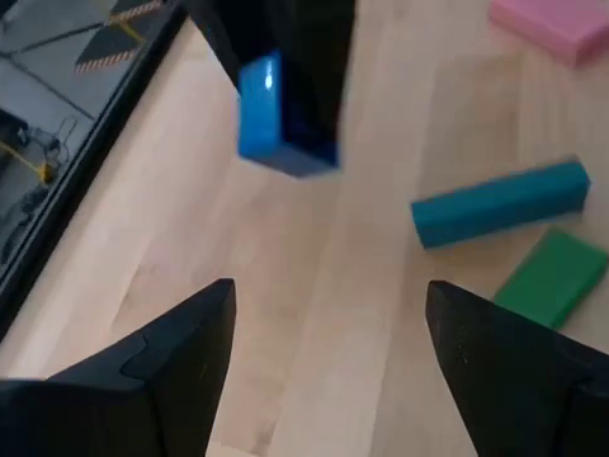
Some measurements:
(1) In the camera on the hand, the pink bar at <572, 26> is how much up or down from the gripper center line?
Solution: Up: 8.5 centimeters
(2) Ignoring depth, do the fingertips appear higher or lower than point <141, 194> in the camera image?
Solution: Lower
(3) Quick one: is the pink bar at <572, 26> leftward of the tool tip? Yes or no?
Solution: No
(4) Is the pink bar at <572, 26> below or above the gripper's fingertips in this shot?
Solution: Above
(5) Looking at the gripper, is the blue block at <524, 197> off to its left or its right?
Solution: Right
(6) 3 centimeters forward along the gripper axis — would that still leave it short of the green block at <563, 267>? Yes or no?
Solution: Yes
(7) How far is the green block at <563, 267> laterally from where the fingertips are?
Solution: Right: 9.7 centimeters
